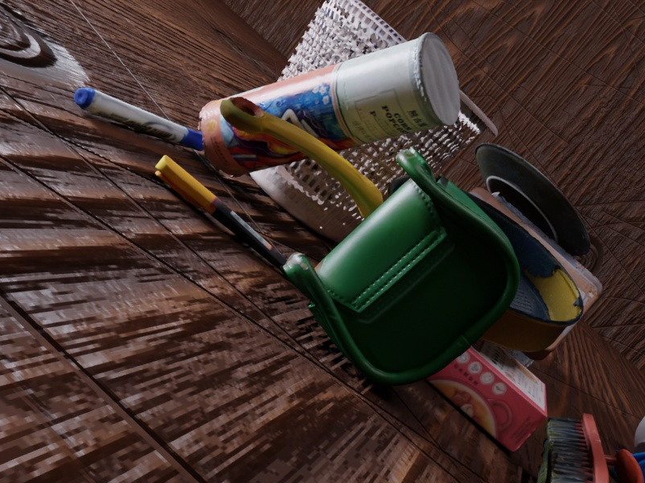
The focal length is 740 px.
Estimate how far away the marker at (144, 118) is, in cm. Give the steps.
Opposite edges: (74, 93), (203, 146)
Real span across the view ≈ 10.9 cm
Span in pixels = sqrt((203 - 74)^2 + (146 - 93)^2) = 139 px
Distance from the camera = focal length * real span / span in pixels = 740 * 10.9 / 139 = 58.0 cm
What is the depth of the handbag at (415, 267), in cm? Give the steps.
Opposite edges: (334, 344), (479, 207)
Real span across the view ≈ 13.0 cm
Span in pixels = sqrt((479 - 334)^2 + (344 - 207)^2) = 199 px
Distance from the camera = focal length * real span / span in pixels = 740 * 13.0 / 199 = 48.3 cm
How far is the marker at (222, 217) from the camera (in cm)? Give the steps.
Opposite edges: (157, 162), (283, 265)
Real span across the view ≈ 11.5 cm
Span in pixels = sqrt((283 - 157)^2 + (265 - 162)^2) = 163 px
Distance from the camera = focal length * real span / span in pixels = 740 * 11.5 / 163 = 52.2 cm
